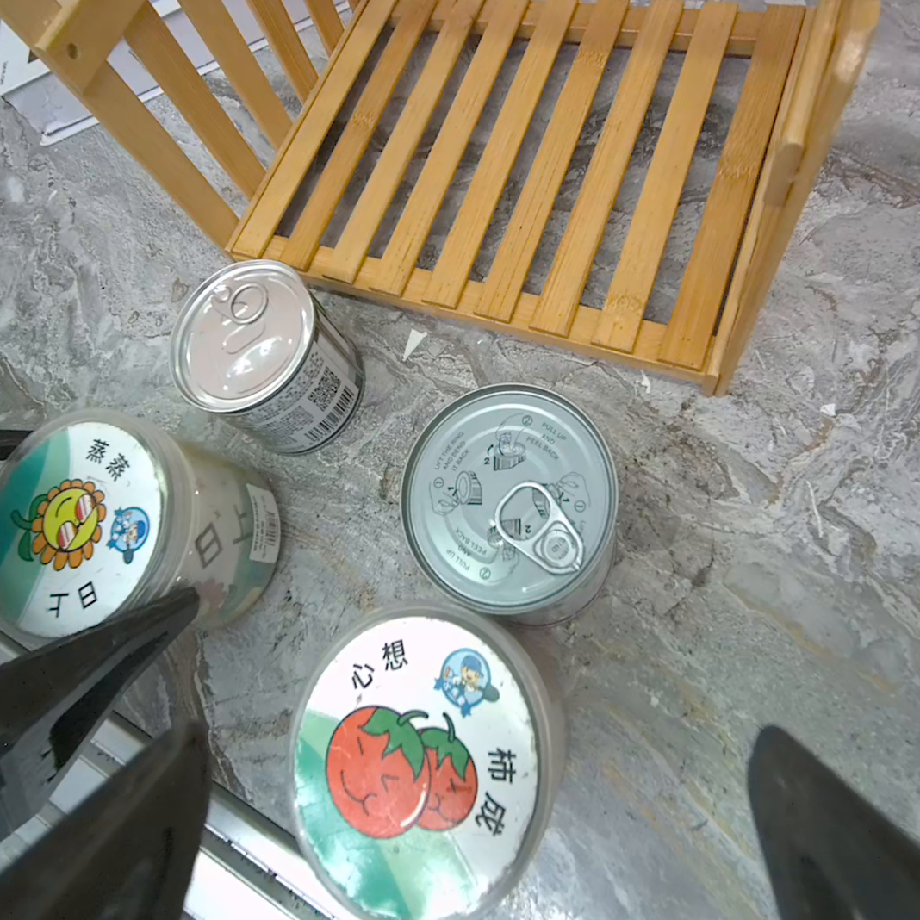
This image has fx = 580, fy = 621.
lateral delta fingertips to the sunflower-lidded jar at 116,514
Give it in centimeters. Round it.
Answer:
Looks like 14 centimeters left.
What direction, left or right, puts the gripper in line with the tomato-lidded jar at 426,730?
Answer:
Left, as far as I can tell.
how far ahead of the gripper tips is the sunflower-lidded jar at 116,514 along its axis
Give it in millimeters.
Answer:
117 millimeters in the pointing direction.
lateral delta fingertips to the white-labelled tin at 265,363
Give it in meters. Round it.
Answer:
Probably 0.10 meters left.
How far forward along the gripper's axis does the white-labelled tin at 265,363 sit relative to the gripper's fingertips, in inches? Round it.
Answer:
Around 7 inches forward.
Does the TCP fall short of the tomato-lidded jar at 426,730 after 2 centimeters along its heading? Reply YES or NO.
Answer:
YES
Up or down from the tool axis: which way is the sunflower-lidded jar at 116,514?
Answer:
Go down.
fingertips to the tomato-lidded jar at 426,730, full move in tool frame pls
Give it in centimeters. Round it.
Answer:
Go 2 centimeters left, 7 centimeters down and 5 centimeters forward.
